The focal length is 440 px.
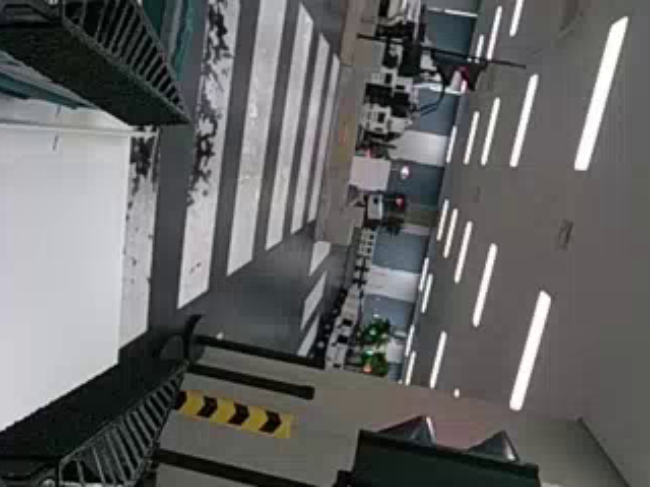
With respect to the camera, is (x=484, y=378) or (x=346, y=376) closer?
(x=346, y=376)

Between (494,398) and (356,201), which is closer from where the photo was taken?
(494,398)

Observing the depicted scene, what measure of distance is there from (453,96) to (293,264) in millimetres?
10409

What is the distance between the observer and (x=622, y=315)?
2707 mm

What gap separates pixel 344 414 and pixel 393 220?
1208.4 cm

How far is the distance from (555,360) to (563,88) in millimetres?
2983

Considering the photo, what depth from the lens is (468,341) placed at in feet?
21.95

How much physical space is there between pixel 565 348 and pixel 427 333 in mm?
7677

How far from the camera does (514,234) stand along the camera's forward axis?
5.42 metres

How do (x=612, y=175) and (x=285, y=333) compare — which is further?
(x=285, y=333)

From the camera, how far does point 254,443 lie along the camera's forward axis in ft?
8.46

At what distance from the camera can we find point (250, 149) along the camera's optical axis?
3.32 metres

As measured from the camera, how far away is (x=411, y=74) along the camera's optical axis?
9445mm

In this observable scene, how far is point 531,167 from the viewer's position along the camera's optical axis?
526.1 cm

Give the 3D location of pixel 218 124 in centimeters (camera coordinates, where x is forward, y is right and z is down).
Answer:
(269.2, -64.1, -72.0)

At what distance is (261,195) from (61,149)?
3.30m

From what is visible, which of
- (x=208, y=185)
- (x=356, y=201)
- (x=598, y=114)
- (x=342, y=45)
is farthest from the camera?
(x=356, y=201)

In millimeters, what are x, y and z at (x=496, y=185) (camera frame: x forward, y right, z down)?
(6937, 2762, -931)

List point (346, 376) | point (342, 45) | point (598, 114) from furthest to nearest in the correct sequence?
point (342, 45)
point (598, 114)
point (346, 376)

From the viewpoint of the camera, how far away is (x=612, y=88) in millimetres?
3480

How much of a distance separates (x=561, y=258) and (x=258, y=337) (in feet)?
10.05

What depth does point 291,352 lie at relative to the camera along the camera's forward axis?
22.331 ft

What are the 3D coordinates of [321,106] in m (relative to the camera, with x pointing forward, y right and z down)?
(5.465, -0.032, -1.703)
